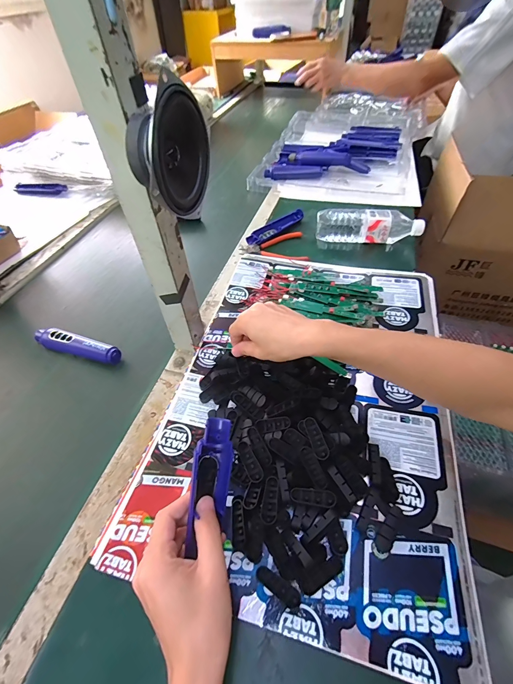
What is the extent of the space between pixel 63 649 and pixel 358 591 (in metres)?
0.287

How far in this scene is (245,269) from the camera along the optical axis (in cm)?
62.2

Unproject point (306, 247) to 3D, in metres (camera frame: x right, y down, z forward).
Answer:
(0.116, -0.216, 0.705)

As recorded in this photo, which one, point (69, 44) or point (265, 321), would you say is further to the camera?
point (265, 321)

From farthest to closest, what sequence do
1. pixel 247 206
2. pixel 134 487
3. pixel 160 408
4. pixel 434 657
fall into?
pixel 247 206
pixel 160 408
pixel 134 487
pixel 434 657

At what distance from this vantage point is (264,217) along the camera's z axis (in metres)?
0.788

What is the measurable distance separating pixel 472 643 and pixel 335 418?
226 millimetres

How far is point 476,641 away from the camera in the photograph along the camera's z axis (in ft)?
0.900

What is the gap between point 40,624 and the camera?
30.7 centimetres

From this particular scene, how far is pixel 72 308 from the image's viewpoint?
62.4 cm

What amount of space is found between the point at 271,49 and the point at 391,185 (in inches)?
43.27

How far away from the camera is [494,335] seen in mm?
805

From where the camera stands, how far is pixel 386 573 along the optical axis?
31.2cm

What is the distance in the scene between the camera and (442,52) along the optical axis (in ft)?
3.113

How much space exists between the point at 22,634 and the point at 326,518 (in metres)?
0.321

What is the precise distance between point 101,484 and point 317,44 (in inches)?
70.37

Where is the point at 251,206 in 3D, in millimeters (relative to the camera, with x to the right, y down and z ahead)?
(-13, -378, 854)

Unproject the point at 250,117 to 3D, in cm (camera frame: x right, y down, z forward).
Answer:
(-2.6, -101.5, 139.2)

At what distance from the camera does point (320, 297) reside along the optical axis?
0.508 metres

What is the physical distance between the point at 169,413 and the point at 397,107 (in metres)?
1.503

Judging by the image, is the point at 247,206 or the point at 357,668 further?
the point at 247,206

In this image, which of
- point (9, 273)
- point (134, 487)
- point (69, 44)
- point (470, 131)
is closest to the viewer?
point (69, 44)

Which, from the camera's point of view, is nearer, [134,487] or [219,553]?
[219,553]
